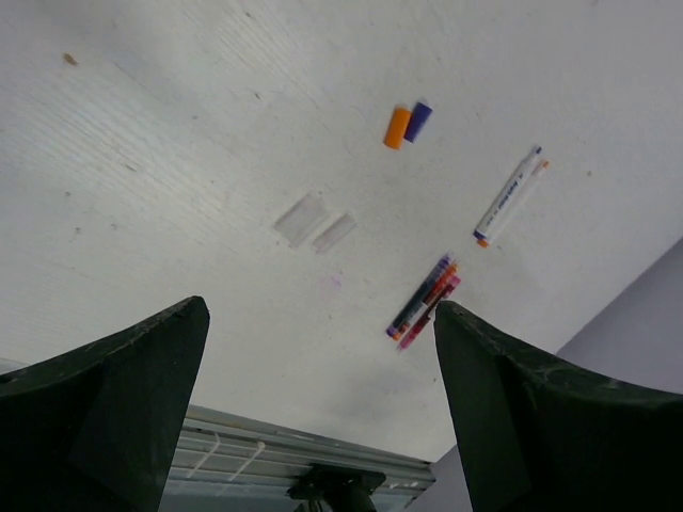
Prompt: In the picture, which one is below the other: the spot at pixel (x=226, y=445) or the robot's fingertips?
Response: the spot at pixel (x=226, y=445)

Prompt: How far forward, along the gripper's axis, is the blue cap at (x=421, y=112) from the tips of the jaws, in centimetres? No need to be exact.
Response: 22 centimetres

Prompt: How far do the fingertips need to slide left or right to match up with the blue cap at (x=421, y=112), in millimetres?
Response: right 74 millimetres

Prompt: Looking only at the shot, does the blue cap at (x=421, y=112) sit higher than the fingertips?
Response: yes

